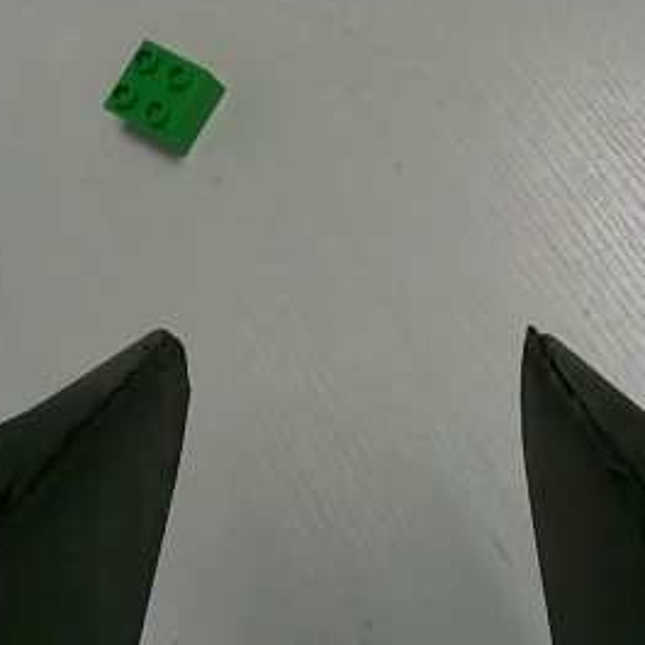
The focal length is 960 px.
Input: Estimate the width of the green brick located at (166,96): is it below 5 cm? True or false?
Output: True
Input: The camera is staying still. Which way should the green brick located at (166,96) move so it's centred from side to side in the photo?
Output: right
